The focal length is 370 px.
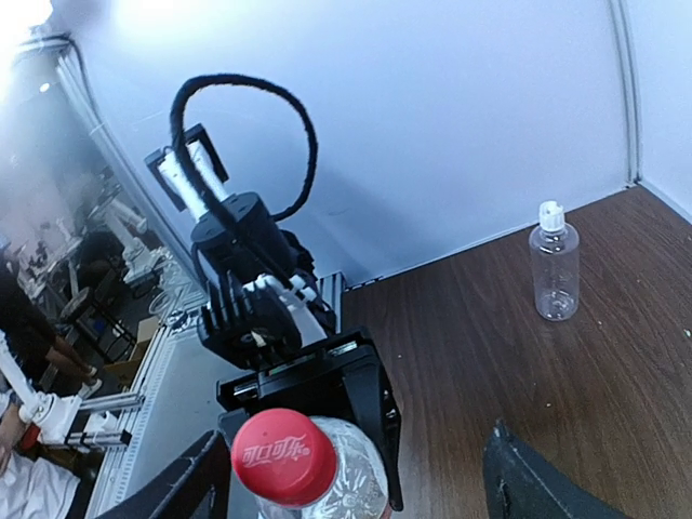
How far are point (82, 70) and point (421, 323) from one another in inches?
30.92

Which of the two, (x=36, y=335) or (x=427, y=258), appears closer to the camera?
(x=427, y=258)

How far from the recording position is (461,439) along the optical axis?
415 millimetres

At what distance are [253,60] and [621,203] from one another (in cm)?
74.5

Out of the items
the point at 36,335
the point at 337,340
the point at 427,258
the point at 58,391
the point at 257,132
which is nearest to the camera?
the point at 337,340

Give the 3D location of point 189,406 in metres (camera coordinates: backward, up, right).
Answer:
(-0.650, -0.299, -0.326)

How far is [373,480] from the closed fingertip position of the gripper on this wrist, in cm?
5.3

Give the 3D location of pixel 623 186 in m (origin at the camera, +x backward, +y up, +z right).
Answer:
(-0.684, 0.165, 0.635)

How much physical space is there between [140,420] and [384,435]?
75.4 centimetres

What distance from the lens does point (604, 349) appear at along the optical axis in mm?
411

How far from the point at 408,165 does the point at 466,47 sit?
245 millimetres

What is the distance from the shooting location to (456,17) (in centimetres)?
50.6

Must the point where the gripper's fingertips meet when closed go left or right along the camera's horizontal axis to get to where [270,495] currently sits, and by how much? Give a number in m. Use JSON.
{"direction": "left", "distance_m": 0.024}

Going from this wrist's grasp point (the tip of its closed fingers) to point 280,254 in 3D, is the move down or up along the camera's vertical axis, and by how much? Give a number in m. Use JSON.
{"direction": "up", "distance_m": 0.056}

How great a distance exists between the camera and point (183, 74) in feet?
1.77

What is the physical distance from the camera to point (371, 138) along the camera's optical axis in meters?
0.63

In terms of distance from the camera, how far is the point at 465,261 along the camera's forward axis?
67.3cm

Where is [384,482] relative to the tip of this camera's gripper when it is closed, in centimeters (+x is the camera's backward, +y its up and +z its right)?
(-4.2, -4.0, 1.2)

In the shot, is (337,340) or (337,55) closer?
(337,340)

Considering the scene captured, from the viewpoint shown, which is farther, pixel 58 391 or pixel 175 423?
pixel 58 391

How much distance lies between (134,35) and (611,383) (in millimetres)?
910

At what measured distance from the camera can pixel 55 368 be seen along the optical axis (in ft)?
7.42

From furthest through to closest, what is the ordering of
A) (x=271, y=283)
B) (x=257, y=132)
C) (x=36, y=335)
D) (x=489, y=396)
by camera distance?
(x=36, y=335) → (x=257, y=132) → (x=489, y=396) → (x=271, y=283)

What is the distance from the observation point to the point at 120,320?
9.400 ft

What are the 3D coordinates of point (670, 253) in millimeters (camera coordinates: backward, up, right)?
(-459, 6, 542)

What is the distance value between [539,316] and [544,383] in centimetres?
11.9

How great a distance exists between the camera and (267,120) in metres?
0.60
